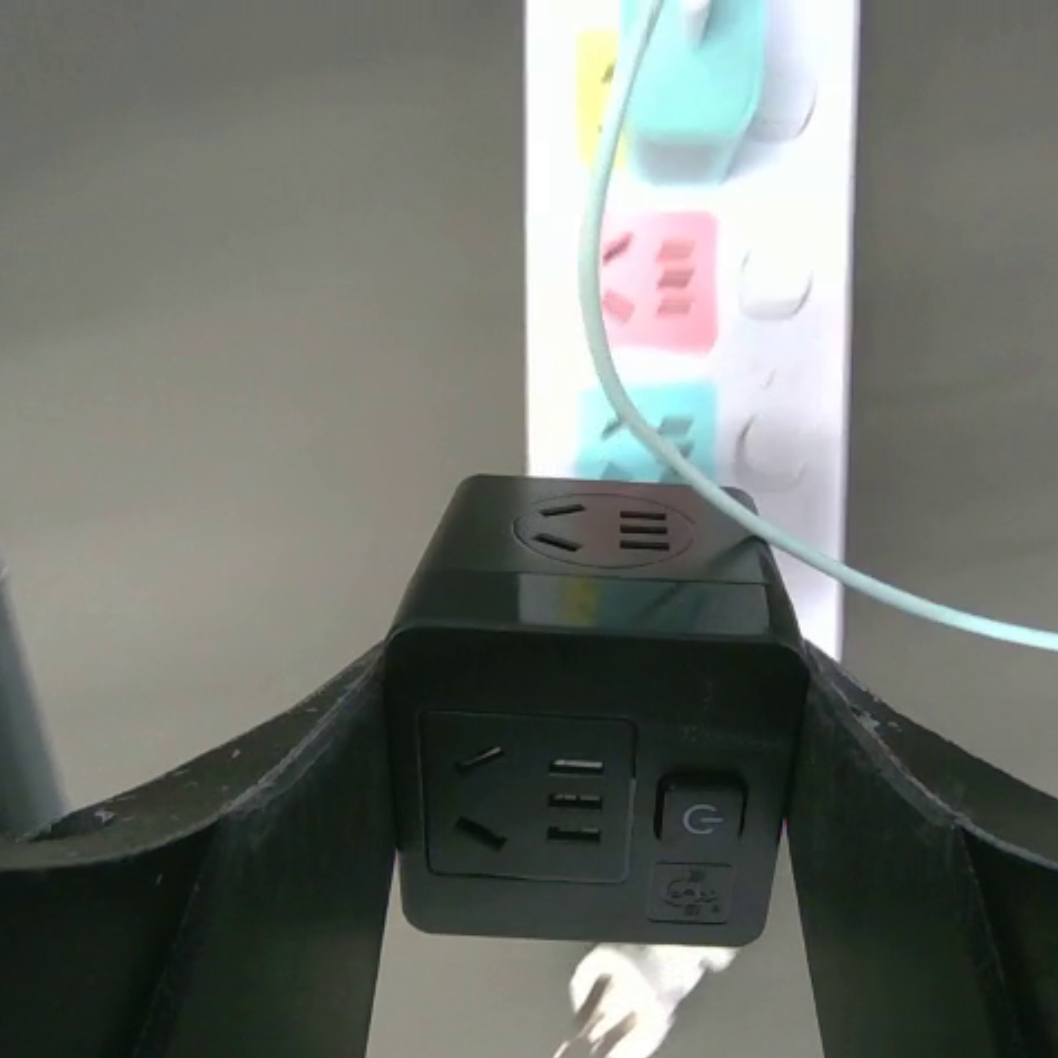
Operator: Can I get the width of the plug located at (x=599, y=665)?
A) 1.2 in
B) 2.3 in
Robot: B
